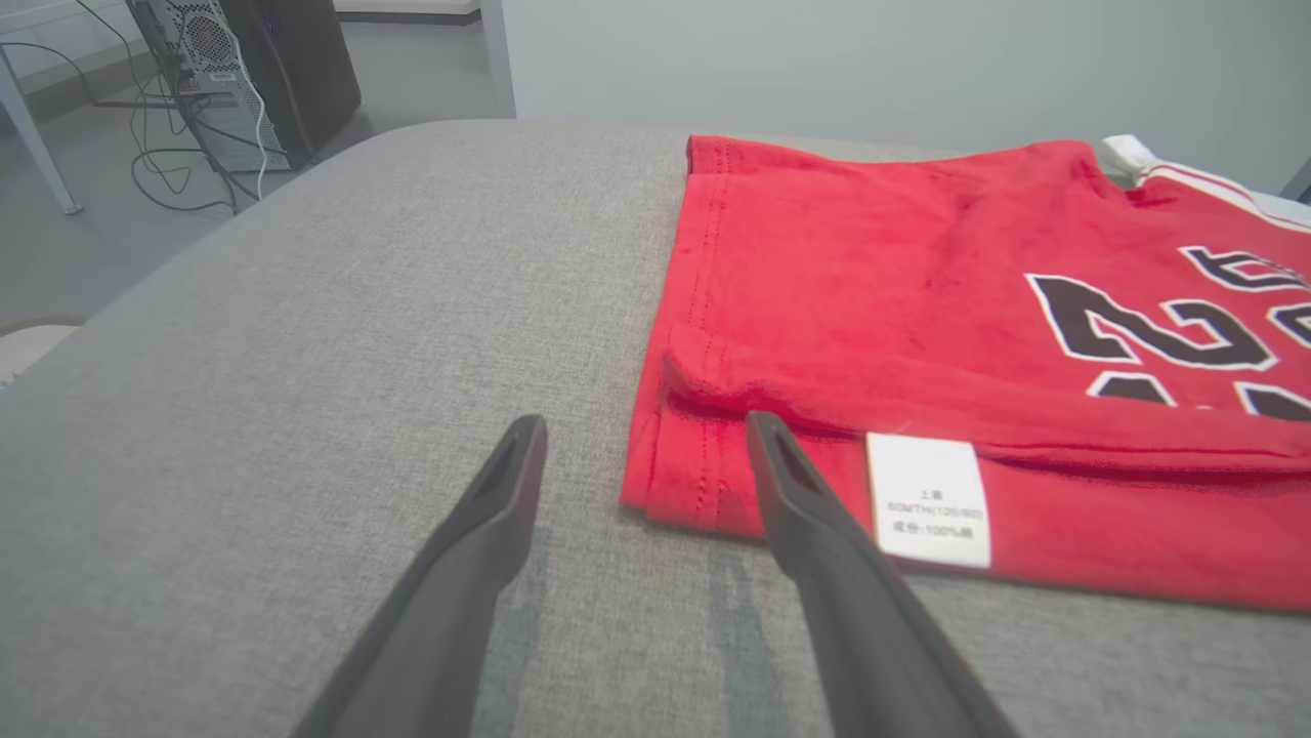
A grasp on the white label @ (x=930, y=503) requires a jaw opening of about 1.1 inches.
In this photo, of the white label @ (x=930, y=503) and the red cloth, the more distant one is the red cloth.
